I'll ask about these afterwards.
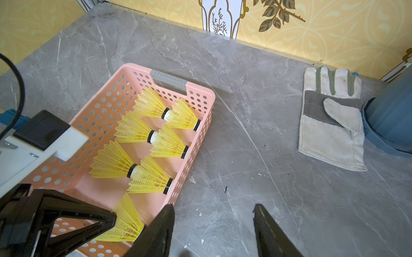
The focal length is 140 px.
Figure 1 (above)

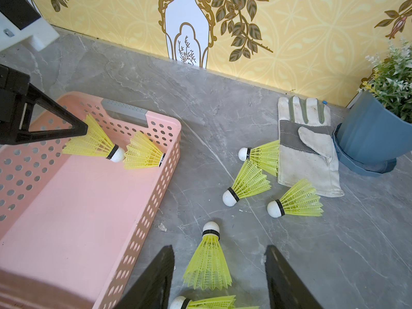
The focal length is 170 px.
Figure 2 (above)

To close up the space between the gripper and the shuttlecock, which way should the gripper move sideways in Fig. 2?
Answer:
right
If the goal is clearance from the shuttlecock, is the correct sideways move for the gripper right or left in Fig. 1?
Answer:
right
